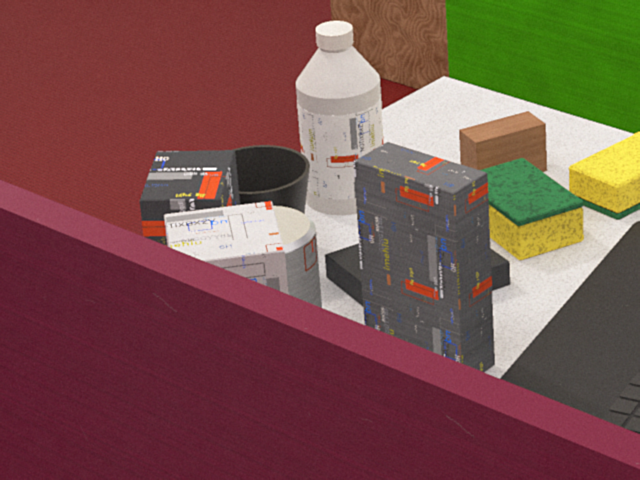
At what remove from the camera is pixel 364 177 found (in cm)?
174.4

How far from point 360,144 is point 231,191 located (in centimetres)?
18.7

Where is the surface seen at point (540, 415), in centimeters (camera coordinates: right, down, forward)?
(8.9, 7.1, 97.9)

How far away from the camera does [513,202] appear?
193.6 cm

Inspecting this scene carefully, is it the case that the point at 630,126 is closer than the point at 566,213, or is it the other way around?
the point at 566,213

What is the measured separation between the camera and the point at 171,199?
179.1 centimetres

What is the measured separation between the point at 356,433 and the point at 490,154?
3.272ft

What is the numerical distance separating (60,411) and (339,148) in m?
0.806

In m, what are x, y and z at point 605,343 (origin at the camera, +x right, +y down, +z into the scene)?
(0.211, 0.076, 1.783)

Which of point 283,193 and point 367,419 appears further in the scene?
point 283,193

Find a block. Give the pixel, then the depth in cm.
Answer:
(504, 142), 203.2 cm

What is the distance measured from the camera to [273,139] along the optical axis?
14.206 feet

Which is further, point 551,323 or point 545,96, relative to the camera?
point 545,96

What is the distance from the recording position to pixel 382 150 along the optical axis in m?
1.756

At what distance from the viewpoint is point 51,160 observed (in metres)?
4.317

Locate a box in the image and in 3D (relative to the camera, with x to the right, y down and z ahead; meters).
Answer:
(426, 252), at (0.076, 0.009, 1.732)

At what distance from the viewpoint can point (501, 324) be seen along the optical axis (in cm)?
184.2

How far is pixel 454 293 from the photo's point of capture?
1729 mm

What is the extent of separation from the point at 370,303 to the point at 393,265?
0.047 m
